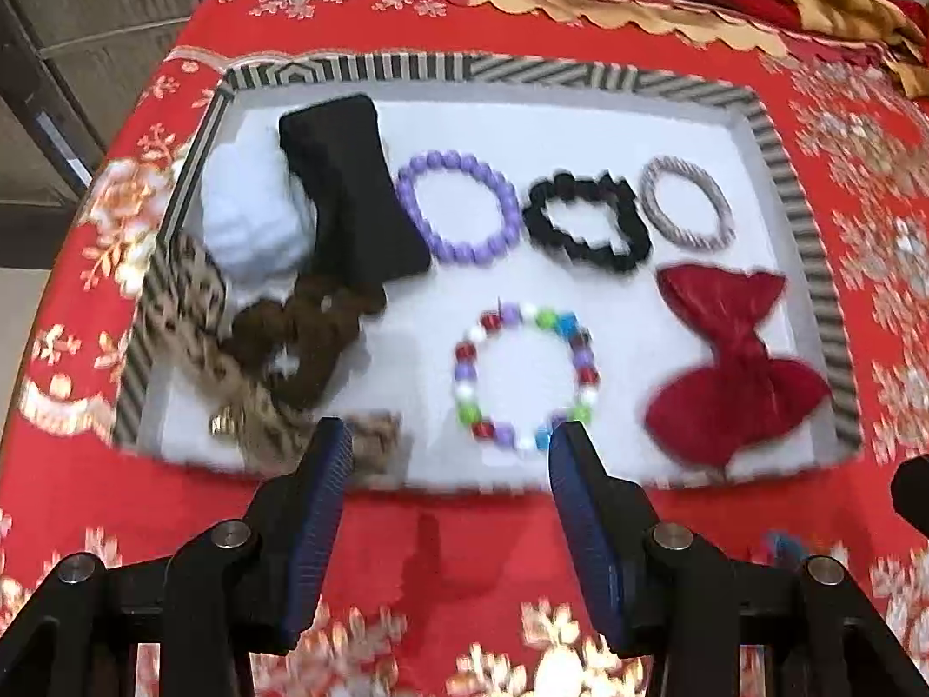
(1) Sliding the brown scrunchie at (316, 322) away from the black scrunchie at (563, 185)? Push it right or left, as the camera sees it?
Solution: left
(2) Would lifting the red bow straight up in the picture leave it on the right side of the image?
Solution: yes
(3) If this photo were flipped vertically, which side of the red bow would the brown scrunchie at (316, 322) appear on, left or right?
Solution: left
